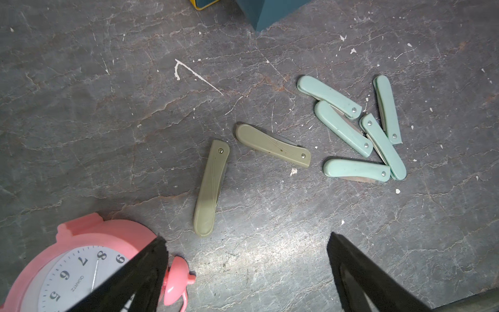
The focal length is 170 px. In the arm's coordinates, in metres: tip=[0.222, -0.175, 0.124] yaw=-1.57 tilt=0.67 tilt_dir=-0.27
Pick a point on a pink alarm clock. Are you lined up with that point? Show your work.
Pink alarm clock: at (67, 264)
Spot straight below the gripper: (229, 212)
Offset right in the image ≈ -0.139 m
Offset up in the image ≈ -0.030 m
Image right, in the arm's axes = (cos(yaw), sin(yaw)) = (cos(-1.57), sin(-1.57)) = (0.001, -1.000)
Image up, in the arm's axes = (-sin(yaw), cos(yaw)) = (1.000, 0.001)
Move = offset right × image right + offset up × image up = -0.139 × (0.001, -1.000) + (-0.030) × (1.000, 0.001) = (-0.030, 0.139) m
Goal = tip + move = (0.222, -0.175) + (-0.030, 0.139) = (0.192, -0.036) m
Length of the move = √((-0.030)² + 0.139²) = 0.142 m
Lined up (within 0.02 m)? 0.142 ≥ 0.02, so no
